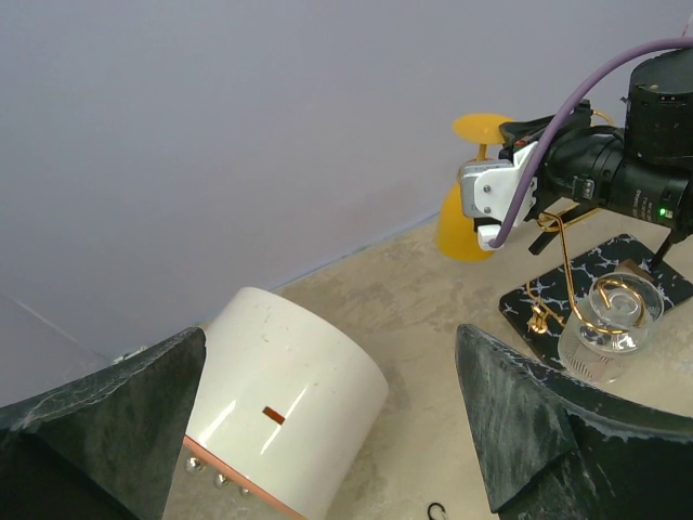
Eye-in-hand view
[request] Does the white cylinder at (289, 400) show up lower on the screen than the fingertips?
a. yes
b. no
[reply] a
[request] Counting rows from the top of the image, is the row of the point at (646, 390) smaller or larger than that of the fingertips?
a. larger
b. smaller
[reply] a
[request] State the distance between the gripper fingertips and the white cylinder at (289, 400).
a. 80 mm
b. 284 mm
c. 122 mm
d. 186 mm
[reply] b
